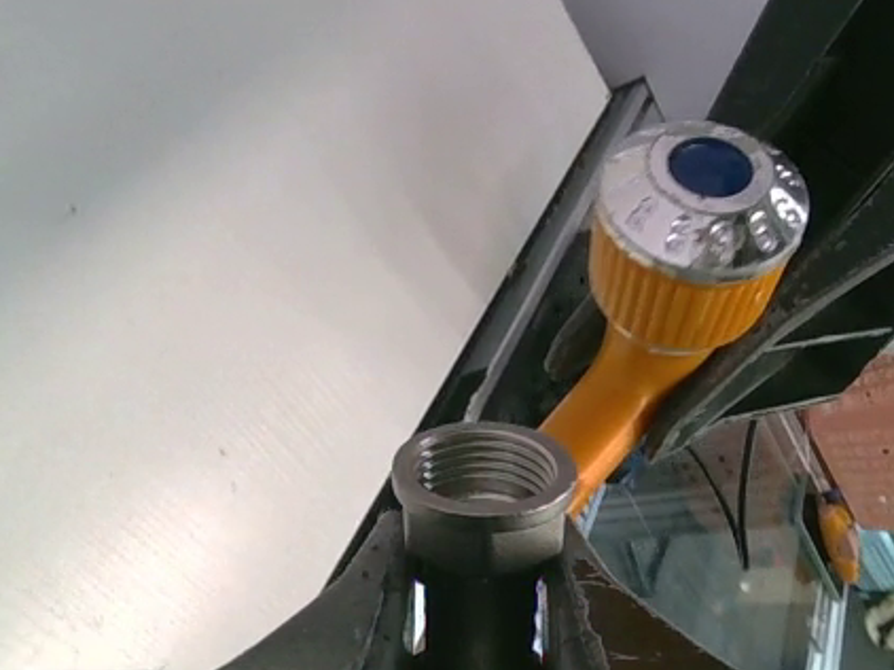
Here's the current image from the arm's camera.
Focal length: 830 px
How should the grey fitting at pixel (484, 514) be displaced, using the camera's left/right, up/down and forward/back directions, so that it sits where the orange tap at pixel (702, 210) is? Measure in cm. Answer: 3.8 cm to the right; 5.0 cm up; 3.9 cm forward
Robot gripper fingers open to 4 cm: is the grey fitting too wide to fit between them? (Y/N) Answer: N
